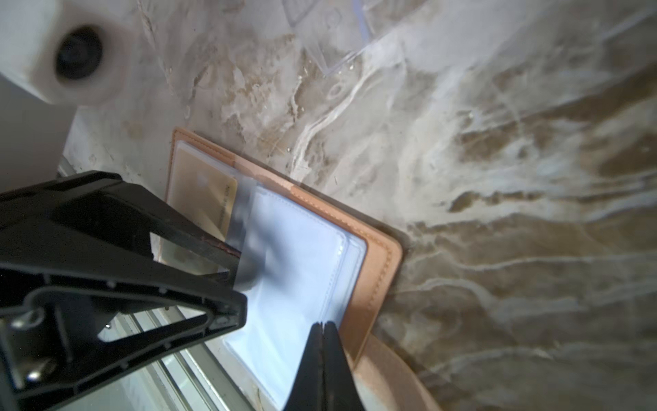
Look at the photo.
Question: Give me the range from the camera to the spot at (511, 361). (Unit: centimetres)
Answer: 7.6cm.

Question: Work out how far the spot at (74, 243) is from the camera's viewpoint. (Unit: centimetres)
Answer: Estimated at 7.7cm.

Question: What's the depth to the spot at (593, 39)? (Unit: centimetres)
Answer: 6.2cm.

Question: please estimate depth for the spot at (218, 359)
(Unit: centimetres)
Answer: Looks like 16.2cm.

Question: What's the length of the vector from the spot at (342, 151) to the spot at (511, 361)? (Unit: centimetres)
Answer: Around 9.2cm.

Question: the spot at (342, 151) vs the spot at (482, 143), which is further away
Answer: Looks like the spot at (342, 151).

